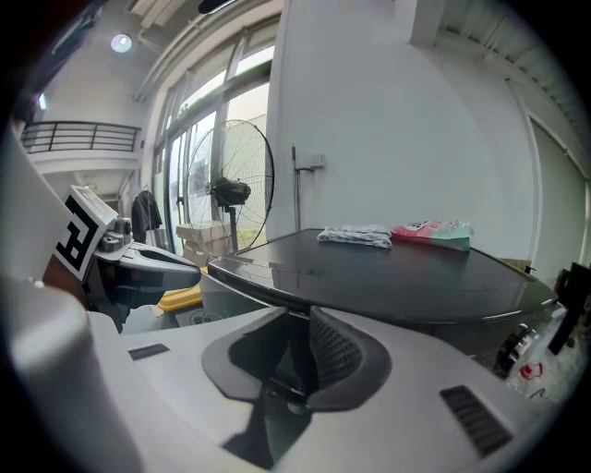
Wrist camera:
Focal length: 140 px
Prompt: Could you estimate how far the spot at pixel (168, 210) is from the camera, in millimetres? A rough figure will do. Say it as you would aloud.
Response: two thousand one hundred seventy-one millimetres

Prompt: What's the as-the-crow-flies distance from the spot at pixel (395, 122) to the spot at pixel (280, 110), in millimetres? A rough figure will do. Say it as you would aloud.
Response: eight hundred three millimetres

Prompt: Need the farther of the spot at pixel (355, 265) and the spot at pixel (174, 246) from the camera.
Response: the spot at pixel (174, 246)

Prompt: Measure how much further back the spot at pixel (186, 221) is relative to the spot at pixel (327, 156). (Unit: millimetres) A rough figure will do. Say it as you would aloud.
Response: one thousand one hundred sixty-two millimetres

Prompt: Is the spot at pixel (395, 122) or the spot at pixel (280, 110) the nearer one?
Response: the spot at pixel (395, 122)

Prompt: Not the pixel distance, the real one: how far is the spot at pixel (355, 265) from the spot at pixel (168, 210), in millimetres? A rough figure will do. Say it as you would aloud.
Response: three thousand three hundred sixty-six millimetres

